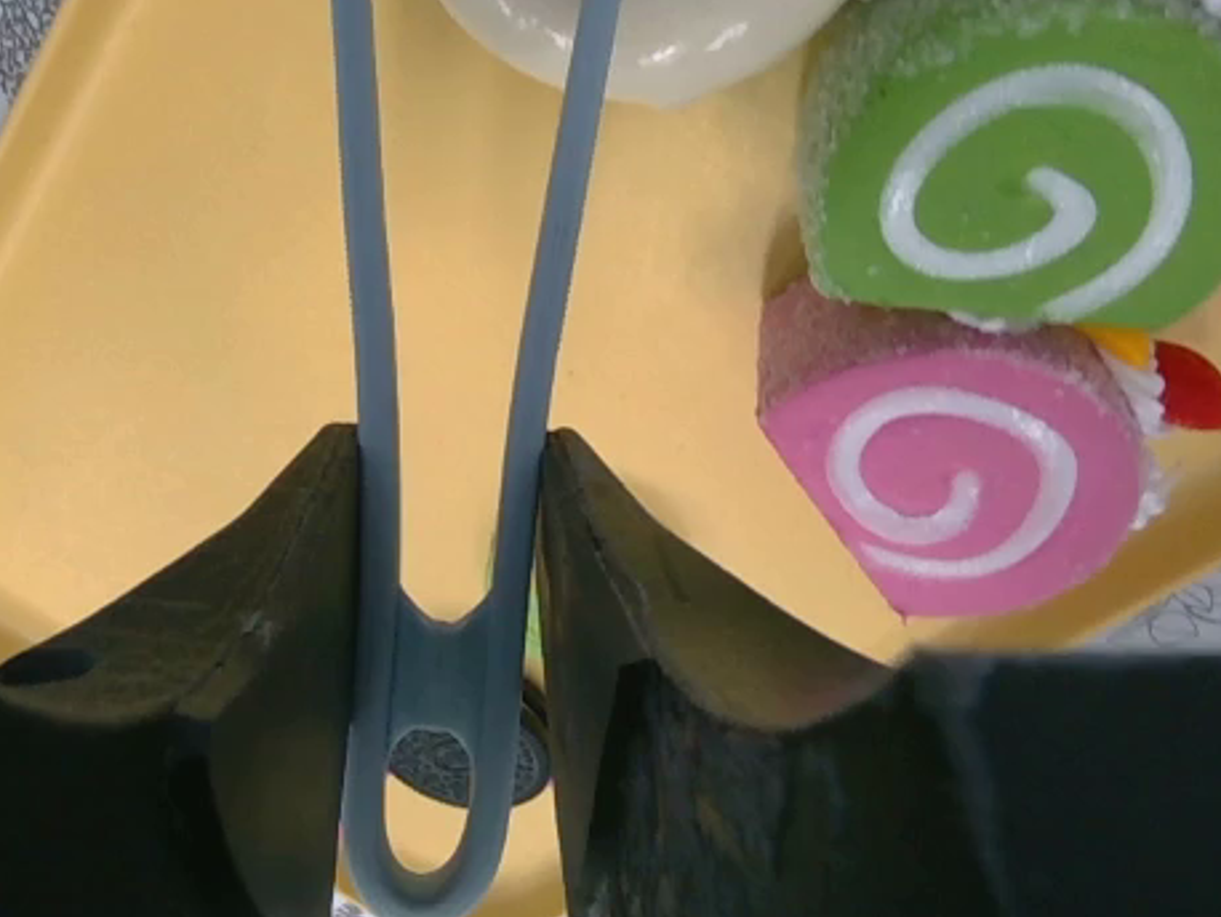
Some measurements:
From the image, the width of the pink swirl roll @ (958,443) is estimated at two inches.
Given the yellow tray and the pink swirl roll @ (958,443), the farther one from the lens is the yellow tray.
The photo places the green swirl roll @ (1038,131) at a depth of six inches.
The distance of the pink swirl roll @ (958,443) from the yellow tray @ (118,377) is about seven inches.
